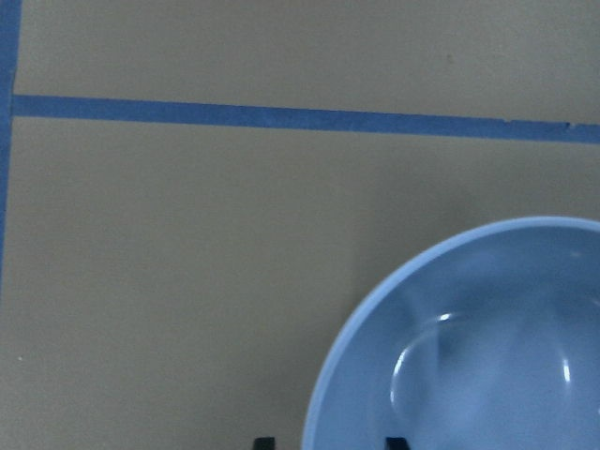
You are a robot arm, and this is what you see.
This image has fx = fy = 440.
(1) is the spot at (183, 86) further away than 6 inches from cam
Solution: yep
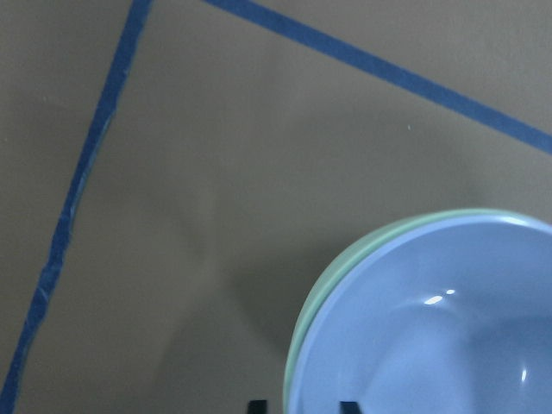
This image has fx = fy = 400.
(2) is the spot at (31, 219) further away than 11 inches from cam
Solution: nope
